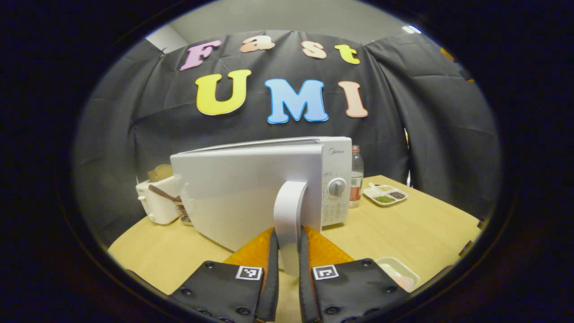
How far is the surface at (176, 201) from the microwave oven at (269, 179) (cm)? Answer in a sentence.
The distance of the surface at (176, 201) from the microwave oven at (269, 179) is about 43.1 centimeters.

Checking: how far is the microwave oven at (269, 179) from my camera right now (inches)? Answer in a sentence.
The distance between the lens and the microwave oven at (269, 179) is 5.4 inches.

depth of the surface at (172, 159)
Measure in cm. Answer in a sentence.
The surface at (172, 159) appears at a camera distance of 22.9 centimeters.

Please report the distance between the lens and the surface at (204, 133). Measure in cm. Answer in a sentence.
In this image, the depth of the surface at (204, 133) is roughly 67.3 centimeters.

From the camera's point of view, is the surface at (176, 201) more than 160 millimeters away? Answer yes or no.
Yes.

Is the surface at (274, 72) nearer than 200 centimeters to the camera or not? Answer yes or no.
Yes.

